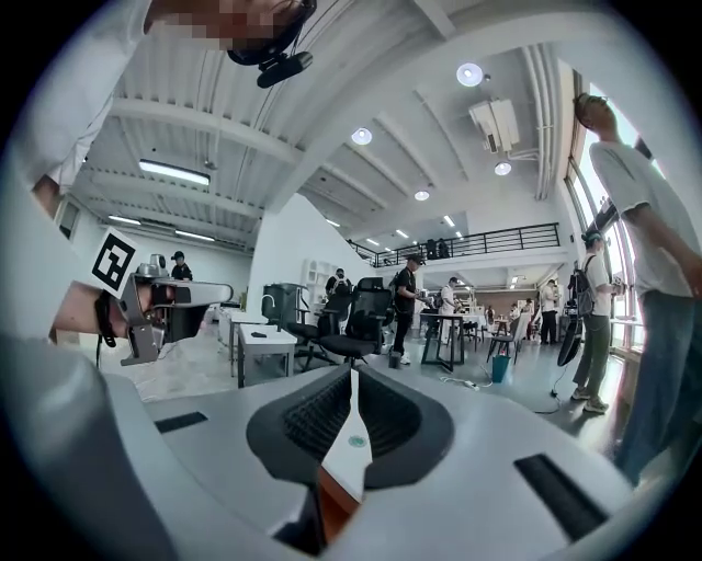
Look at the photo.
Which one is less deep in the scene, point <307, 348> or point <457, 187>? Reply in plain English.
Comparing how far point <307, 348> and point <457, 187> are from the camera, the nearer is point <307, 348>.
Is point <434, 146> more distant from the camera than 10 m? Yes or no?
no
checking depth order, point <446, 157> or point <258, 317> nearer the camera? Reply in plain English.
Weighing point <446, 157> against point <258, 317> for camera distance, the nearer is point <258, 317>.
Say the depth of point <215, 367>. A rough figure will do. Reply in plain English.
Measured from the camera, point <215, 367> is 1.9 m away.
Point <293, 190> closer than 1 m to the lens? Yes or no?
no
